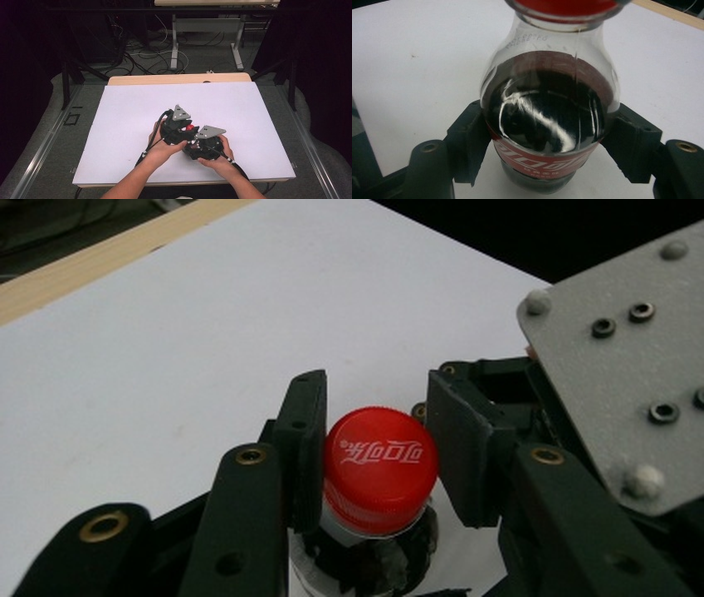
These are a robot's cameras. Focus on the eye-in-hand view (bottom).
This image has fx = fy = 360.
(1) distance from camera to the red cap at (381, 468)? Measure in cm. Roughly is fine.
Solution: That's 9 centimetres.
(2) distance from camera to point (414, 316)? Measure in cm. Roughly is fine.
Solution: That's 37 centimetres.
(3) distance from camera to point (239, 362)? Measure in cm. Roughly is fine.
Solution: That's 33 centimetres.
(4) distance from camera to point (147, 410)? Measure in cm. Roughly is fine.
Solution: That's 29 centimetres.
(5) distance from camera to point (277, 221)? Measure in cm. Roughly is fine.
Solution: That's 45 centimetres.
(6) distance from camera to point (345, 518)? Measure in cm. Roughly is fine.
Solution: That's 9 centimetres.
